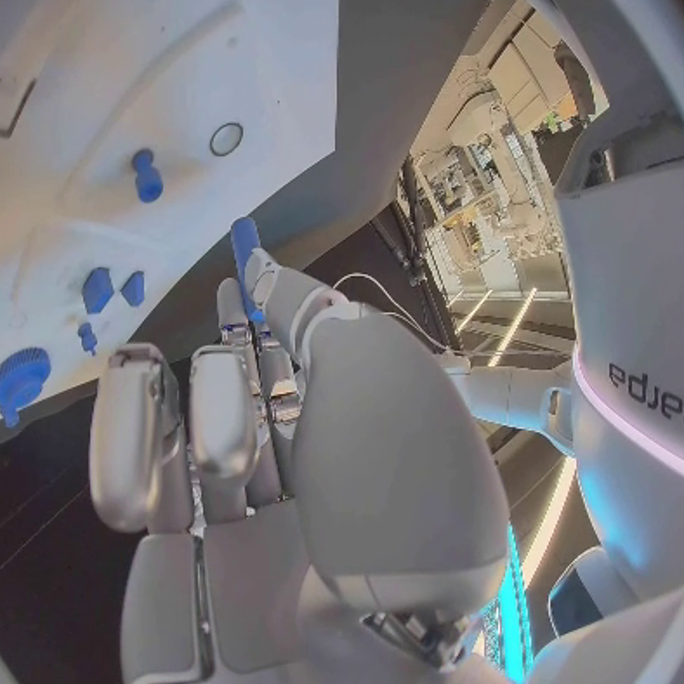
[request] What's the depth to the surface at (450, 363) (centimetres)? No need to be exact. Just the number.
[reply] 47
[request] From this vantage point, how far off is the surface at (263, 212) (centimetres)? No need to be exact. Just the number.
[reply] 24
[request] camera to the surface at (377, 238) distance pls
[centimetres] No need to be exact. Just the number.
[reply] 67
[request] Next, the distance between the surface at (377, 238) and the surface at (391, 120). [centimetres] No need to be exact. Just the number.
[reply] 45
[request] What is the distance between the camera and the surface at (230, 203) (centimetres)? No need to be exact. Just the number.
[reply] 18
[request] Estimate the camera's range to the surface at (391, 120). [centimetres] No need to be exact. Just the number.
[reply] 23
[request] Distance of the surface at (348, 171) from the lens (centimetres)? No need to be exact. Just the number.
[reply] 28
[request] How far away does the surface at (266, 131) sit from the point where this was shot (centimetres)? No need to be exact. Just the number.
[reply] 13
